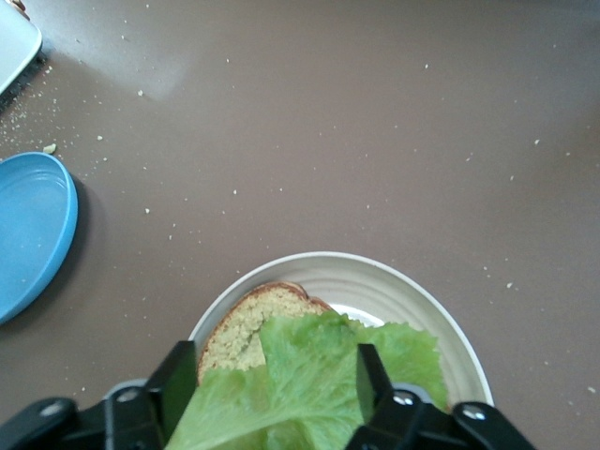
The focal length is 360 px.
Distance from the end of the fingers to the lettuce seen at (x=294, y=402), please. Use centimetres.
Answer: About 2.2 centimetres.
